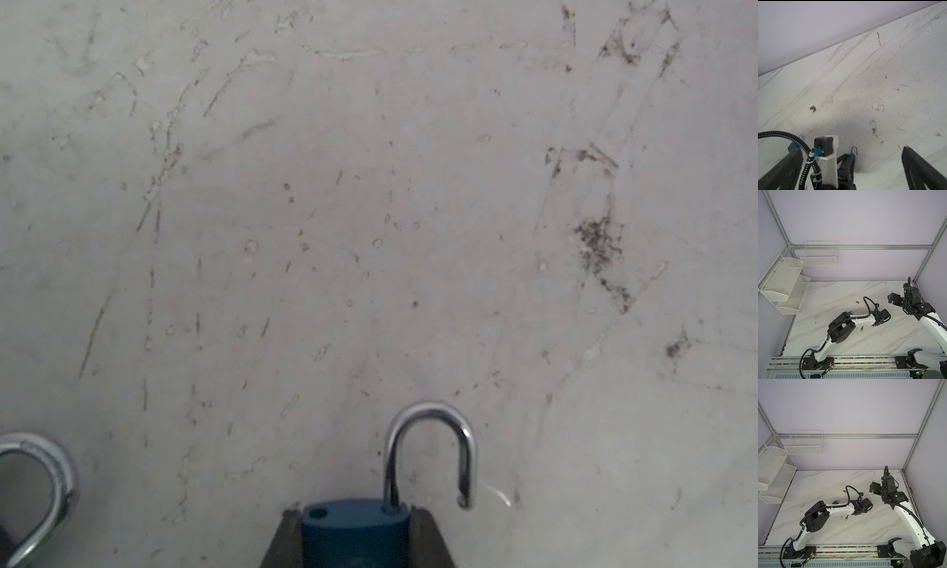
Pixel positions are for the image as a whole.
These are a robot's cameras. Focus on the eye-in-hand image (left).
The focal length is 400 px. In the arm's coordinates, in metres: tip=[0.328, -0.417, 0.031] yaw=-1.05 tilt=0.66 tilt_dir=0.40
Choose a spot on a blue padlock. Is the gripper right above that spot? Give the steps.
Blue padlock: pixel (356, 567)
Where the gripper would land: (356, 540)
Error right in the image ≈ -0.001 m
Error up in the image ≈ -0.003 m
Image right, in the arm's axes = (cos(yaw), sin(yaw)) = (cos(-1.05), sin(-1.05)) = (0.498, -0.867)
Image up, in the arm's axes = (-sin(yaw), cos(yaw)) = (0.867, 0.498)
Move = error right × image right + error up × image up = -0.001 × (0.498, -0.867) + (-0.003) × (0.867, 0.498) = (-0.003, -0.001) m
Goal = tip + move = (0.328, -0.417) + (-0.003, -0.001) = (0.325, -0.418) m
Distance to move = √((-0.003)² + (-0.001)²) = 0.003 m
Lined up (within 0.02 m)? 0.003 < 0.02, so yes
